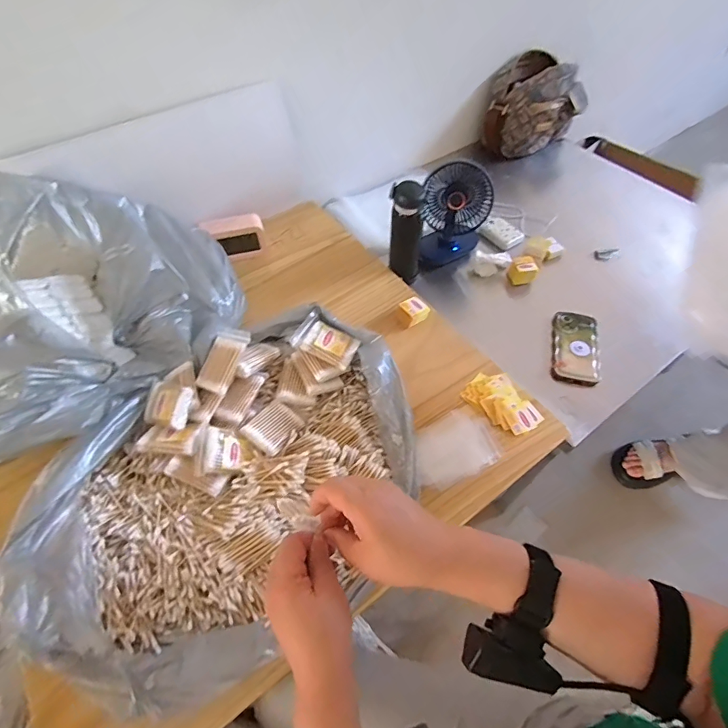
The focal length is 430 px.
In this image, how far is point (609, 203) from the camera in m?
1.357

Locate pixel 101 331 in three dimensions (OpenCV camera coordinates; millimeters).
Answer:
(-424, -52, 702)

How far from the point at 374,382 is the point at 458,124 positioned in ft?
3.402

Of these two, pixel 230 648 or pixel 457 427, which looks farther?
pixel 457 427

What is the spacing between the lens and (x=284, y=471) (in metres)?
0.550

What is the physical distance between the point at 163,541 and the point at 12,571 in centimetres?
14.1

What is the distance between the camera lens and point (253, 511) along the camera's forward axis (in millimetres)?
538

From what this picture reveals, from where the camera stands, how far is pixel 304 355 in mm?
624

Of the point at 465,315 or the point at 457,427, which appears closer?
the point at 457,427

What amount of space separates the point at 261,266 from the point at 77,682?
2.406 feet

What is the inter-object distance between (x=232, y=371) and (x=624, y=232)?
1.315 m

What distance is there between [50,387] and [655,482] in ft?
4.378

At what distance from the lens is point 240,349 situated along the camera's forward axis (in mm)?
589

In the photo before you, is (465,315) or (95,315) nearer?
(95,315)

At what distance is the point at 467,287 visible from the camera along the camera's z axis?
1093 mm

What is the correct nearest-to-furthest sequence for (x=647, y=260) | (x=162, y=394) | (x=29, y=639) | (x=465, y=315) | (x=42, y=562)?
1. (x=29, y=639)
2. (x=42, y=562)
3. (x=162, y=394)
4. (x=465, y=315)
5. (x=647, y=260)

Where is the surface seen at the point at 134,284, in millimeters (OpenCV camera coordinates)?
(-355, -123, 671)

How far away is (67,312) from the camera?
672 millimetres

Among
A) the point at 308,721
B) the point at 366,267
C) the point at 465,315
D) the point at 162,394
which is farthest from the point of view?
the point at 465,315

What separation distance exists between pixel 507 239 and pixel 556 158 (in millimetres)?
567

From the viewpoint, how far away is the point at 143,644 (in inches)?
18.90

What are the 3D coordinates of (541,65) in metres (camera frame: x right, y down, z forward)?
(0.502, -0.847, 1.229)

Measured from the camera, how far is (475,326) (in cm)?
112.8
